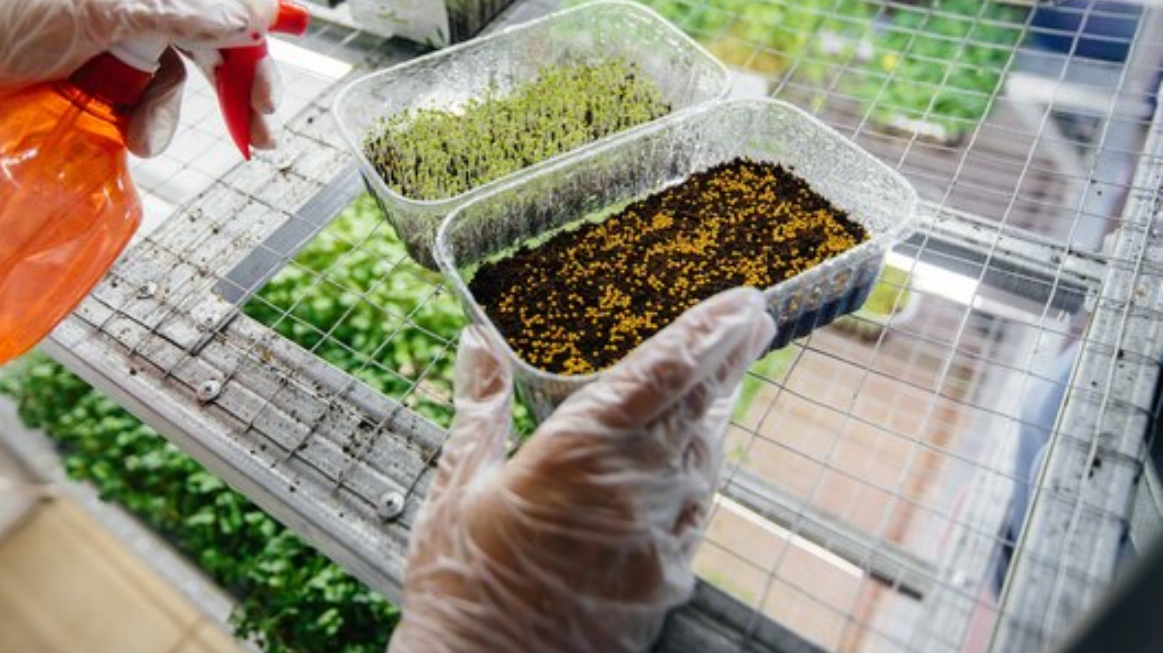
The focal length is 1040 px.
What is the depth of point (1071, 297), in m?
0.360
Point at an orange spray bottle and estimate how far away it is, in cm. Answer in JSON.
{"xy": [34, 187], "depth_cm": 32.0}
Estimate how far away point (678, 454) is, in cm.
28.6
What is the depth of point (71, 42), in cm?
31.8
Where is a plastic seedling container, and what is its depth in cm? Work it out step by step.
Position in the image: (665, 170)
Endpoints: (436, 245), (911, 187)
Apparent size = √((911 − 436)² + (245 − 187)²) = 479 px
Physical size ≈ 18.0 cm
Distance from the camera = focal length × physical size / apparent size = 1040 × 18.0 / 479 = 39.1 cm
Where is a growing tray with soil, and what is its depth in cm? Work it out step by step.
Position in the image: (673, 236)
Endpoints: (453, 289), (906, 183)
Apparent size = √((906 − 453)² + (289 − 183)²) = 465 px
Physical size ≈ 17.0 cm
Distance from the camera = focal length × physical size / apparent size = 1040 × 17.0 / 465 = 38.0 cm
